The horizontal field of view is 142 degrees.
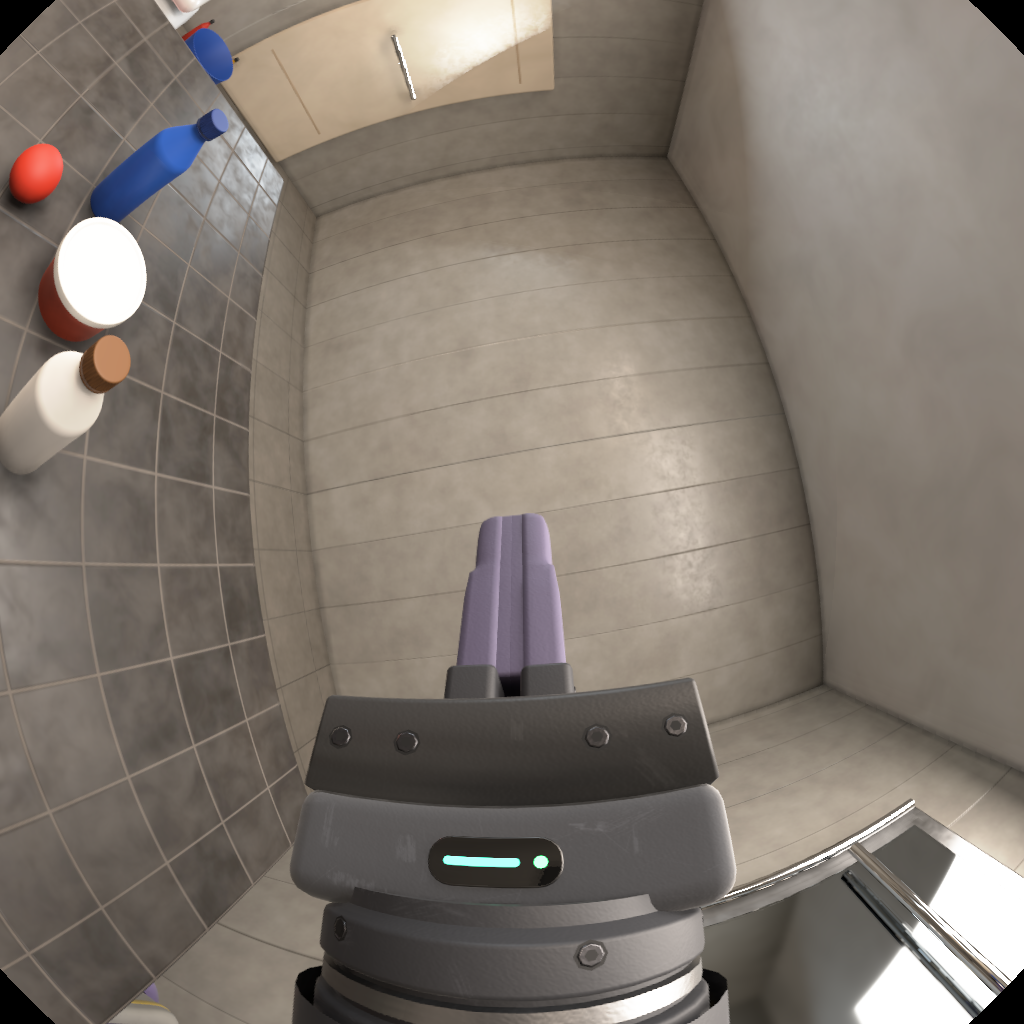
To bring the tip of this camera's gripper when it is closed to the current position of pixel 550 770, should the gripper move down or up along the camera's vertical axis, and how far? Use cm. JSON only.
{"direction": "down", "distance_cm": 3.2}

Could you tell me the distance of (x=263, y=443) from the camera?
166.4 cm

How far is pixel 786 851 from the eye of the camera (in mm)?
717

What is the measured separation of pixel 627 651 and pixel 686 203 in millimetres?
2754

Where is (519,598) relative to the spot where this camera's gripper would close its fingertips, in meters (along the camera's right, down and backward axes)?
(0.001, 0.014, 0.032)

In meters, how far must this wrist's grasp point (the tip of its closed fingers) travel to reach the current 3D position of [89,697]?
0.360

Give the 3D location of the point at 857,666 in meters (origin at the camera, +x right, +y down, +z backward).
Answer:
(1.652, 0.739, -1.392)

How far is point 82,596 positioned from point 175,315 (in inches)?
12.56

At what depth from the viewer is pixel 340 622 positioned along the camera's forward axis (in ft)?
6.329

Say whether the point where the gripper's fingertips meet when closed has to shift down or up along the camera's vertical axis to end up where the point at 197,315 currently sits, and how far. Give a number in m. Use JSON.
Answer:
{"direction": "up", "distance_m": 0.246}

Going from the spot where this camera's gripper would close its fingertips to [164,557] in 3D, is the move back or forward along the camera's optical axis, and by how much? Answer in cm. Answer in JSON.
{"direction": "forward", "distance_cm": 17.1}

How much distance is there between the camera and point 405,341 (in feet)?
6.728

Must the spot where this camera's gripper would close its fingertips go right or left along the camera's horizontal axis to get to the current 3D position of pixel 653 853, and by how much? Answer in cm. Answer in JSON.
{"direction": "right", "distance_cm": 1.8}

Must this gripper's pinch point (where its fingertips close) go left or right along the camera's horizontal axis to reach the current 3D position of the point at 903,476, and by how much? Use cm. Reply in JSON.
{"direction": "right", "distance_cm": 148.0}

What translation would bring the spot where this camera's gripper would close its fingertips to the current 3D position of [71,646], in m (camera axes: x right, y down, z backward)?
(-0.337, 0.095, -0.043)

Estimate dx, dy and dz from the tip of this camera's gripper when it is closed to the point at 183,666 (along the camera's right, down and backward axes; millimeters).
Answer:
(-321, 143, -164)

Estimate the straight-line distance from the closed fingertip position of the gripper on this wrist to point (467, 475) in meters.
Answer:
1.838

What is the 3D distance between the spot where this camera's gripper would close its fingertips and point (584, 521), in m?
1.782

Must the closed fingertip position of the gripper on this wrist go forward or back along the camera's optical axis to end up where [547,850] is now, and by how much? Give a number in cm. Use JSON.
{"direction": "back", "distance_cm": 8.7}

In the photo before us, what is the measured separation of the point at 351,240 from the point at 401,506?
185.2cm
